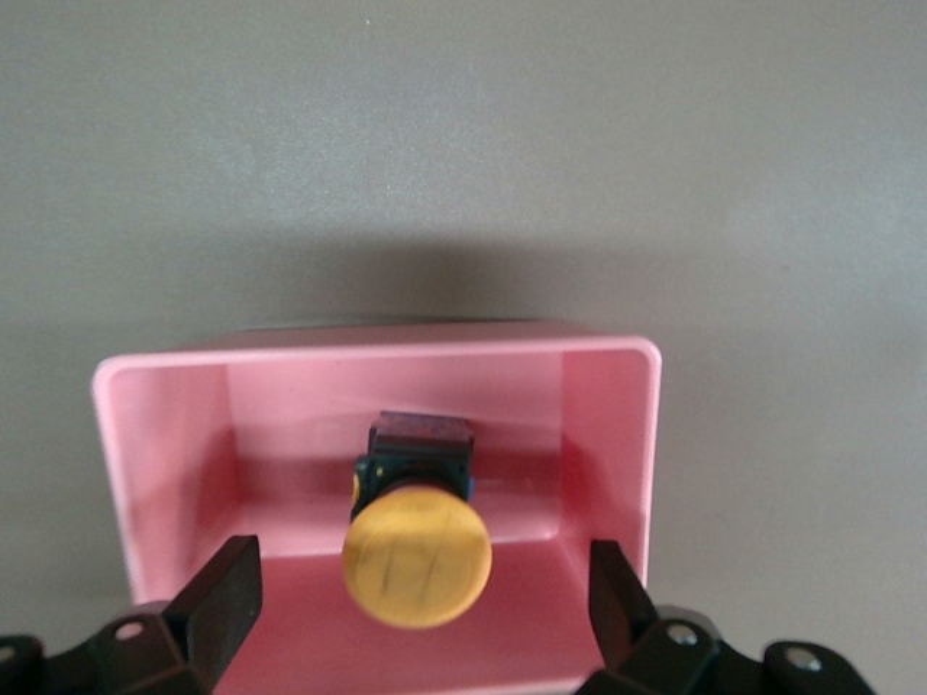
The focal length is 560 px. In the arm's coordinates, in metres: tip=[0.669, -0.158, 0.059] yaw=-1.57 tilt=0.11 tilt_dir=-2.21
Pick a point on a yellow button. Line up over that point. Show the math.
Yellow button: at (416, 553)
Going straight down, the gripper lands at: (430, 553)
Offset right in the image ~ -0.004 m
Offset up in the image ~ 0.012 m
Image right, in the arm's axes = (cos(yaw), sin(yaw)) = (cos(-1.57), sin(-1.57)) = (0.001, -1.000)
Image up, in the arm's axes = (-sin(yaw), cos(yaw)) = (1.000, 0.001)
Move = offset right * image right + offset up * image up = -0.004 * (0.001, -1.000) + 0.012 * (1.000, 0.001) = (0.012, 0.004) m
Target = tip + move = (0.669, -0.158) + (0.012, 0.004) = (0.681, -0.154) m
Length of the move = sqrt(0.012**2 + 0.004**2) = 0.013 m
Lined up before the move (within 0.02 m)? 0.013 < 0.02, so yes
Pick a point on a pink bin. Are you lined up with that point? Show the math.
Pink bin: at (138, 464)
Going straight down, the gripper lands at: (430, 553)
Offset right in the image ~ -0.076 m
Offset up in the image ~ 0.033 m
Image right, in the arm's axes = (cos(yaw), sin(yaw)) = (cos(-1.57), sin(-1.57)) = (0.001, -1.000)
Image up, in the arm's axes = (-sin(yaw), cos(yaw)) = (1.000, 0.001)
Move = offset right * image right + offset up * image up = -0.076 * (0.001, -1.000) + 0.033 * (1.000, 0.001) = (0.033, 0.076) m
Target = tip + move = (0.669, -0.158) + (0.033, 0.076) = (0.702, -0.082) m
Length of the move = sqrt(0.033**2 + 0.076**2) = 0.083 m
Lined up (within 0.02 m)? 0.083 >= 0.02, so no
